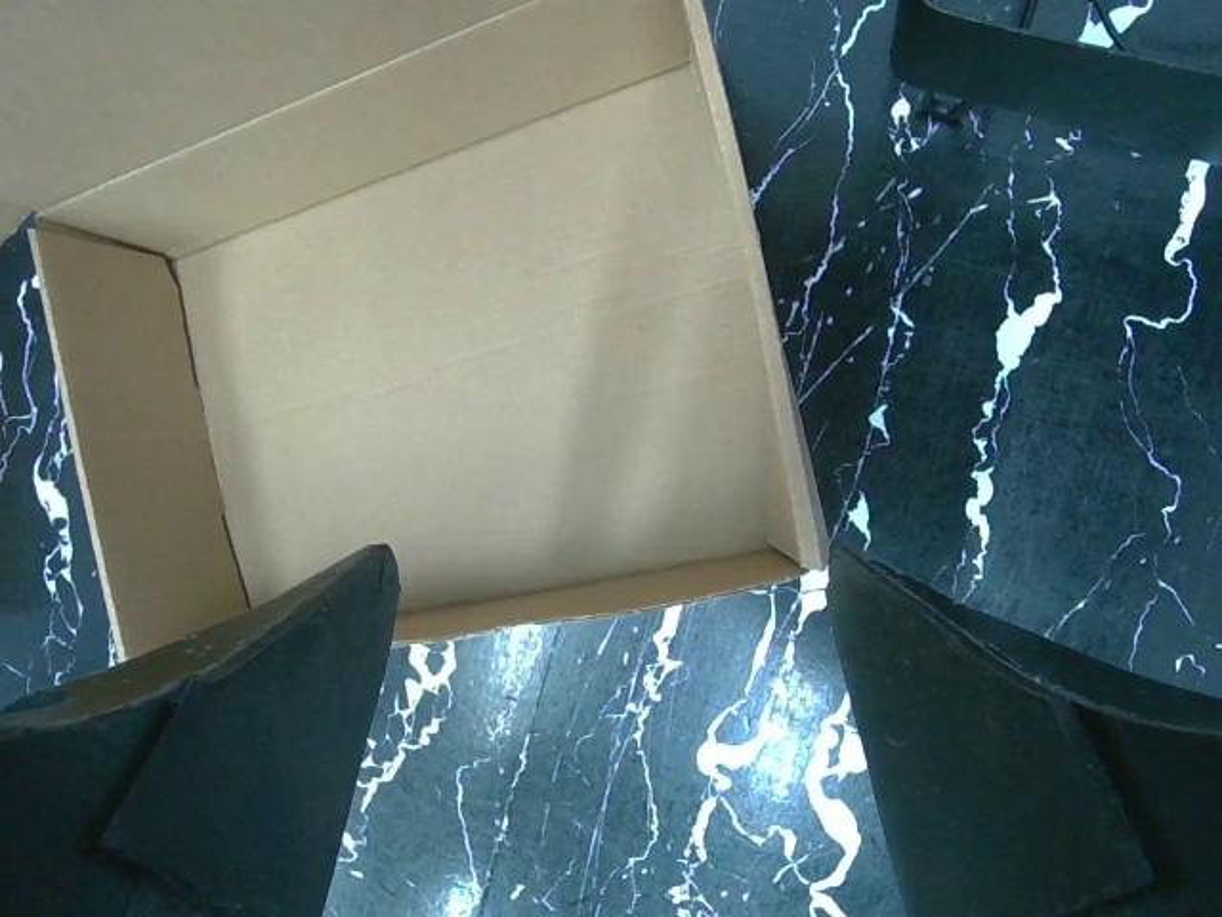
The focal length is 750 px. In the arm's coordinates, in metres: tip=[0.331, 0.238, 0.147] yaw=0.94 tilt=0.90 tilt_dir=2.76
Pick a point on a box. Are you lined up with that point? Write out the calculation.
Box: at (401, 272)
Where the gripper would land if lowered vertically: (718, 516)
Gap right in the picture ~ -0.125 m
Gap up in the picture ~ 0.096 m
Picture right, in the arm's axes = (cos(yaw), sin(yaw)) = (cos(0.94), sin(0.94)) = (0.590, 0.808)
Picture up, in the arm's axes = (-sin(yaw), cos(yaw)) = (-0.808, 0.590)
Move = gap right * picture right + gap up * picture up = -0.125 * (0.590, 0.808) + 0.096 * (-0.808, 0.590) = (-0.151, -0.044) m
Target = tip + move = (0.331, 0.238) + (-0.151, -0.044) = (0.180, 0.194) m
Distance to move = sqrt((-0.151)**2 + (-0.044)**2) = 0.157 m
Lined up (within 0.02 m)? 0.157 >= 0.02, so no
